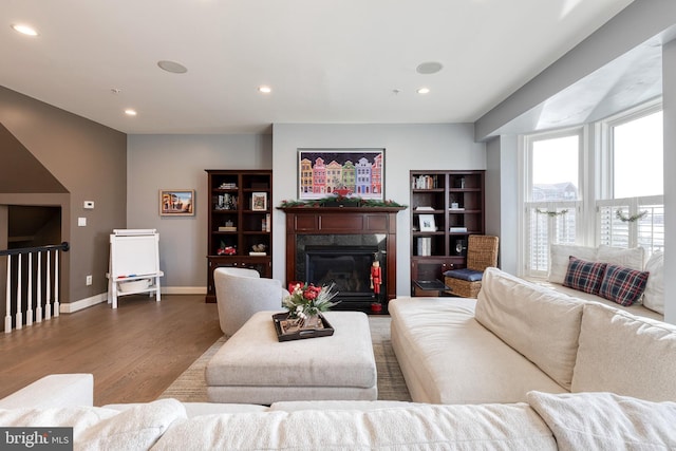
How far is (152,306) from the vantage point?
4.01m

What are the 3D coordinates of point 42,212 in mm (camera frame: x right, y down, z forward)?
(-4971, -213, 4699)

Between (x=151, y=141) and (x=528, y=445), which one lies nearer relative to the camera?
(x=528, y=445)

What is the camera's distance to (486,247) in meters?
3.99

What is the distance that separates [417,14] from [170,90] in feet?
8.81

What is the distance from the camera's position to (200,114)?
3.83 meters

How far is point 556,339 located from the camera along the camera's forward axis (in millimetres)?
1348

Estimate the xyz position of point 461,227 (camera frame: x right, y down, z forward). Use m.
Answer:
(1.96, 0.03, 4.45)

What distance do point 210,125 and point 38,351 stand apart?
3.28 metres

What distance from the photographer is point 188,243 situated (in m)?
4.71

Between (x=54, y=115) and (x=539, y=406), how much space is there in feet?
17.5

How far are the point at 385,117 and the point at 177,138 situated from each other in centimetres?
342

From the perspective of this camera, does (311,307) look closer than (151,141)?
Yes

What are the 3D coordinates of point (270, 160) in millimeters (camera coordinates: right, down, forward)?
(-1143, -1116, 4754)

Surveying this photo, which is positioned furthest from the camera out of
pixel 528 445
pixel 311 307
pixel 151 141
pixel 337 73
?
pixel 151 141

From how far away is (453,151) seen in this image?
4234 millimetres

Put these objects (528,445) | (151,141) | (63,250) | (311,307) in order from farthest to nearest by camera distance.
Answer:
(151,141) → (63,250) → (311,307) → (528,445)

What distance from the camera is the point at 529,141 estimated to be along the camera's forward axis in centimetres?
381

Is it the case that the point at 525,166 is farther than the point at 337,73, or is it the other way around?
the point at 525,166

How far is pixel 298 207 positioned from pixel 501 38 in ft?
9.39

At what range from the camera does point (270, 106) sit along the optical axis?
3561 millimetres

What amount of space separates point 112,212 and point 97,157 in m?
0.85

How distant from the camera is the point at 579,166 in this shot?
3.40m
